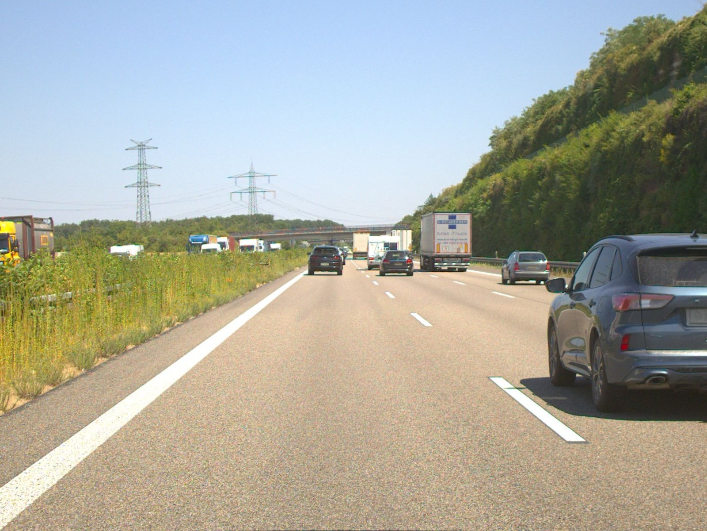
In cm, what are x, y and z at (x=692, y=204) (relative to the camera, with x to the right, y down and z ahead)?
(1576, -281, 7051)

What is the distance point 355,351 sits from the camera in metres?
22.2

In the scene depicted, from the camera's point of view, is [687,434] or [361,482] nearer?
[361,482]

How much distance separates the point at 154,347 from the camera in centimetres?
2274

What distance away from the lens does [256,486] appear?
9.67 m

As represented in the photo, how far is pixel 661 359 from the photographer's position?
11.8m

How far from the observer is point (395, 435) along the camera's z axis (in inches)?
492

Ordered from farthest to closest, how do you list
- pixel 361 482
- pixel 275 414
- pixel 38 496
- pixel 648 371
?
pixel 275 414 → pixel 648 371 → pixel 361 482 → pixel 38 496

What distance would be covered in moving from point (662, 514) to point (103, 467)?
392cm

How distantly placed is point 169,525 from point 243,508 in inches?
26.7

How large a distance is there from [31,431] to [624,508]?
551 centimetres

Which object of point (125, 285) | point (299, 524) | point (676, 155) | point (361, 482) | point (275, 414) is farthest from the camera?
point (676, 155)

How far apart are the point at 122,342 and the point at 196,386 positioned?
4.67 metres

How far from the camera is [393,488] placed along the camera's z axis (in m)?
9.65

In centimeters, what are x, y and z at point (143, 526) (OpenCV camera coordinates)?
(-115, 142, 828)

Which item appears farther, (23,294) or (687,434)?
(23,294)

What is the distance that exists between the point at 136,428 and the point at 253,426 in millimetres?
980

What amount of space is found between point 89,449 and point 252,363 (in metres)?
8.54

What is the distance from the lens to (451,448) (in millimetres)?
11745

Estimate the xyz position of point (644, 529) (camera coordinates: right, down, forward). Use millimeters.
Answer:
(1579, 1418, 8213)

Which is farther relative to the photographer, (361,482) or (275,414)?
(275,414)

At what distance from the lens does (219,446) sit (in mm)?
11612

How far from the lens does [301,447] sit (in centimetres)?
1167
